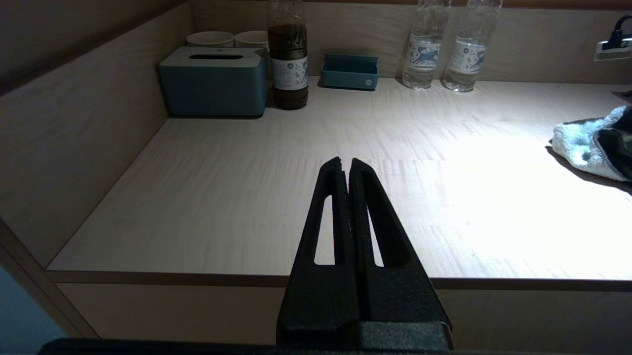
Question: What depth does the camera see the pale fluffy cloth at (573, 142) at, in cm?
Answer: Around 47.5 cm.

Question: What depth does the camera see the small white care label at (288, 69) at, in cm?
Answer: Around 53.9 cm.

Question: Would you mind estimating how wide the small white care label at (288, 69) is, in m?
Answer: I'd estimate 0.058 m.

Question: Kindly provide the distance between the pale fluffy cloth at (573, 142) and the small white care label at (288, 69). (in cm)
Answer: Looks like 45.6 cm.

